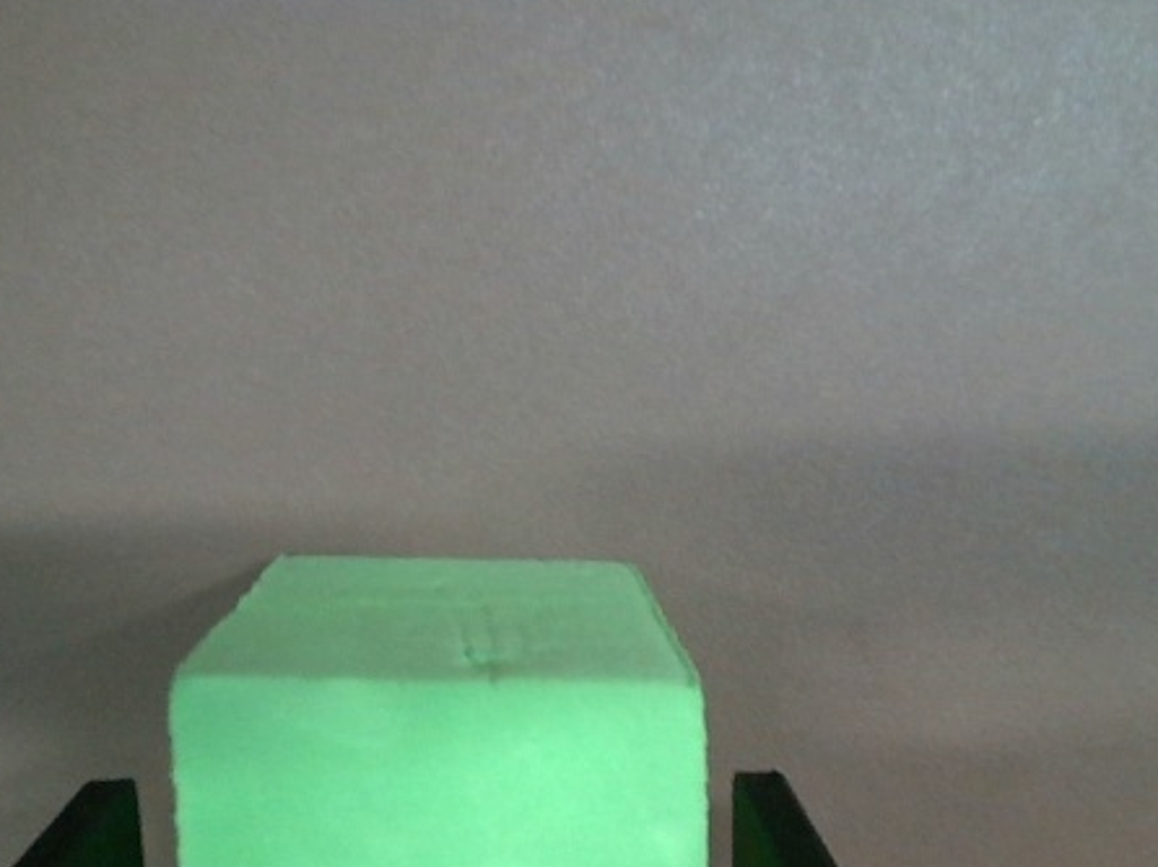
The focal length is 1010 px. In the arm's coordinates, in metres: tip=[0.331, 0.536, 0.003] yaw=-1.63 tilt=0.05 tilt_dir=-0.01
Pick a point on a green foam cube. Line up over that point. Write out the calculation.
Green foam cube: at (437, 798)
Where the gripper would land: (440, 787)
Gap right in the picture ≈ 0.004 m
Gap up in the picture ≈ 0.024 m
Picture right, in the arm's axes = (cos(yaw), sin(yaw)) = (cos(-1.63), sin(-1.63)) = (-0.059, -0.998)
Picture up, in the arm's axes = (-sin(yaw), cos(yaw)) = (0.998, -0.059)
Move = gap right × picture right + gap up × picture up = 0.004 × (-0.059, -0.998) + 0.024 × (0.998, -0.059) = (0.024, -0.005) m
New position = tip + move = (0.331, 0.536) + (0.024, -0.005) = (0.355, 0.531) m
Distance to move = √(0.024² + (-0.005)²) = 0.025 m
Lined up already (within 0.02 m)? 0.025 ≥ 0.02, so no
